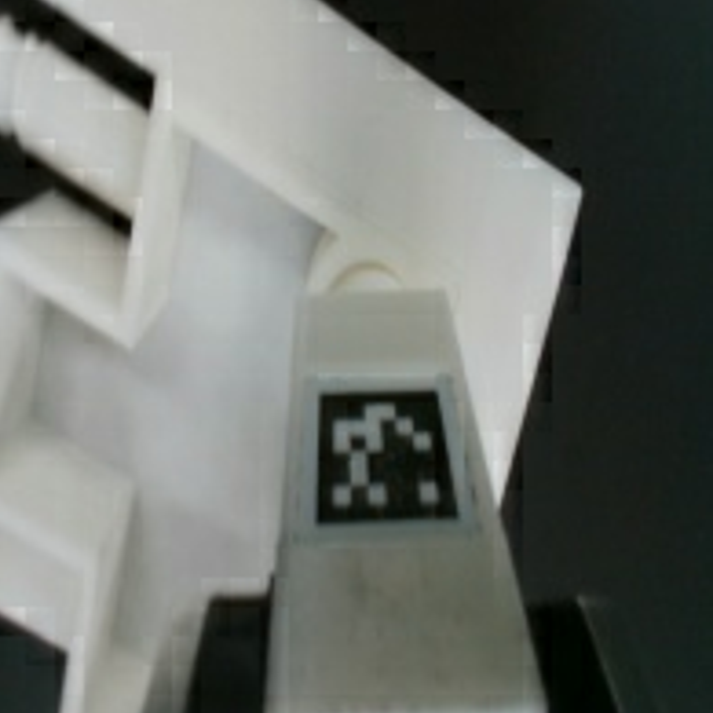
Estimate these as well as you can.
Query: How far is the point at (429, 180) from me, looking through this camera in centimeters?
Result: Somewhere near 12.5 cm.
Query: How far is the point at (49, 305) from me, looking through this camera in centimeters?
Result: Somewhere near 15.9 cm.
Query: How far is the point at (173, 294) from me, looking through this camera in centimeters?
Result: Somewhere near 15.9 cm.
